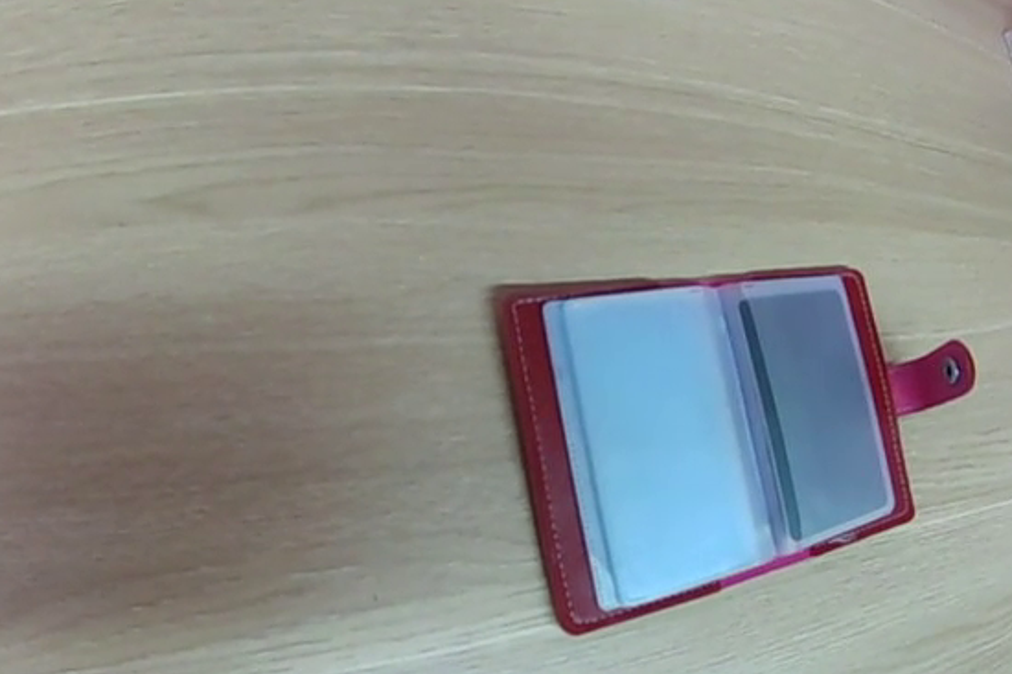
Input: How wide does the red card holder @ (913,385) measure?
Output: 10.2 cm
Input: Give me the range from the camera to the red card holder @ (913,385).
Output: 28.4 cm
